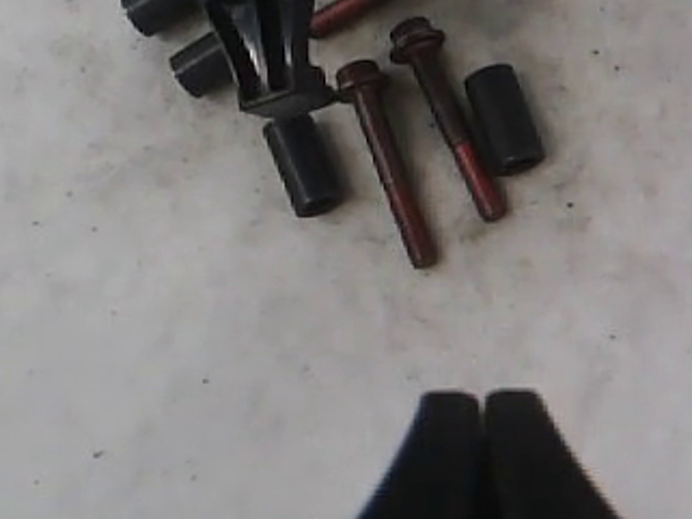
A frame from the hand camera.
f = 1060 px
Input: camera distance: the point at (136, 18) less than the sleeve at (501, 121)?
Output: no
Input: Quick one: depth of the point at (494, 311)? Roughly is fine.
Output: 346 mm
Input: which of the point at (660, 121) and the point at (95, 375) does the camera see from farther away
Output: the point at (95, 375)
